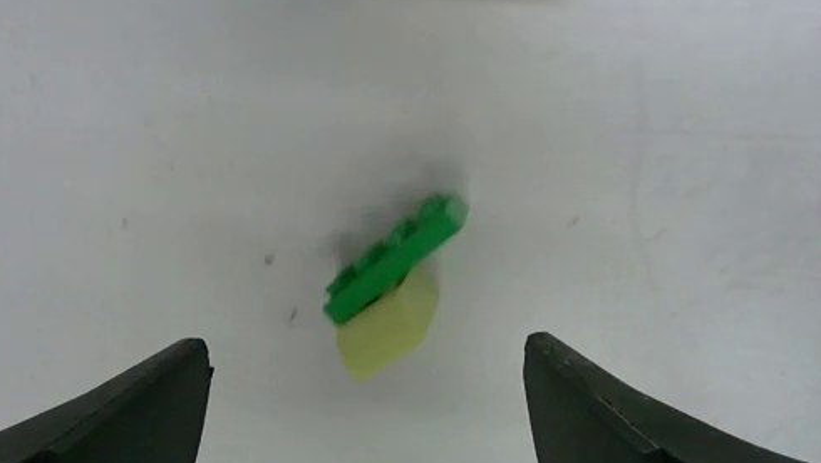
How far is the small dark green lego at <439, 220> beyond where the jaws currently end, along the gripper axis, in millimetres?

Around 83 millimetres.

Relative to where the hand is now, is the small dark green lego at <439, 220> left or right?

Right.

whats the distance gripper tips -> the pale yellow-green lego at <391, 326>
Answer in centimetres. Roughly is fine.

Around 9 centimetres.

